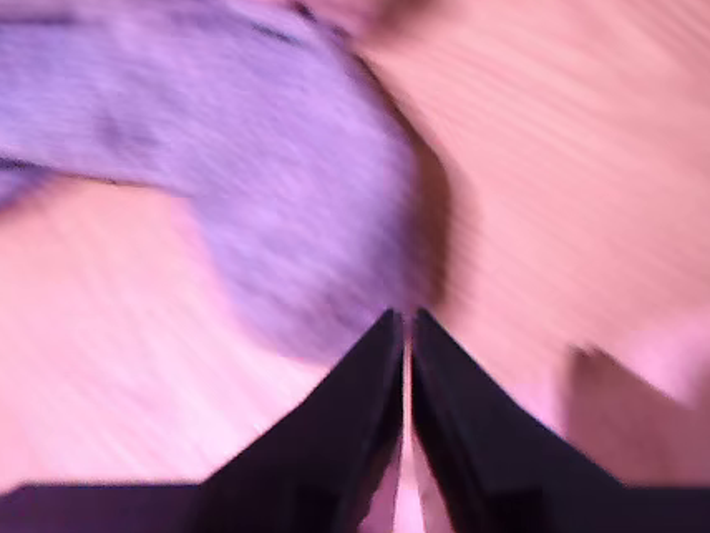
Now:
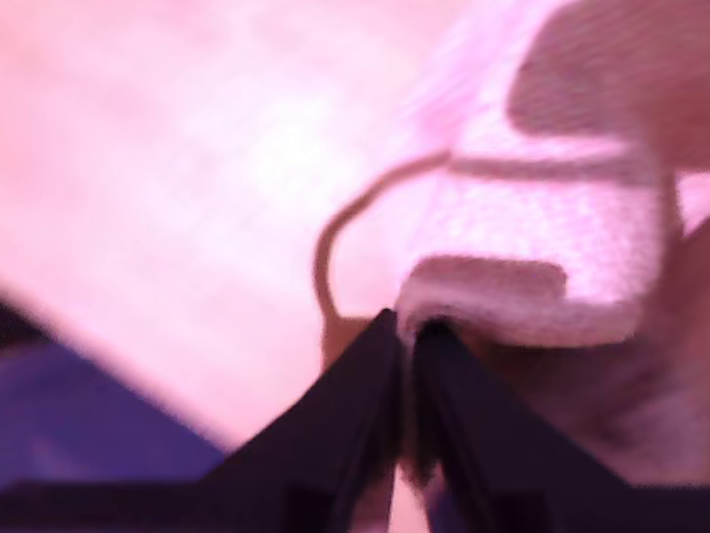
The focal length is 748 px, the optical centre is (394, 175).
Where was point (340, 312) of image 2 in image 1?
out of view
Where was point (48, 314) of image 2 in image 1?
out of view
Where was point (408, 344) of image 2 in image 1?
on the gripper
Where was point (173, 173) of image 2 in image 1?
out of view
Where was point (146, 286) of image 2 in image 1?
out of view
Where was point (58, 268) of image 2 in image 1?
out of view
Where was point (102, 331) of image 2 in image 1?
out of view
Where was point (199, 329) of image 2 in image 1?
out of view
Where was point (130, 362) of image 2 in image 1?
out of view
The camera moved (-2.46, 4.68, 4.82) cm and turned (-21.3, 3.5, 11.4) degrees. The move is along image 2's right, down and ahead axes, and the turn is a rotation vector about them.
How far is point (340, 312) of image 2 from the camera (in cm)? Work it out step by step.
In image 1: out of view, so can't triangulate
Estimated depth: about 19.8 cm
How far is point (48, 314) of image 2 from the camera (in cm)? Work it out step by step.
In image 1: out of view, so can't triangulate
Estimated depth: about 20.8 cm
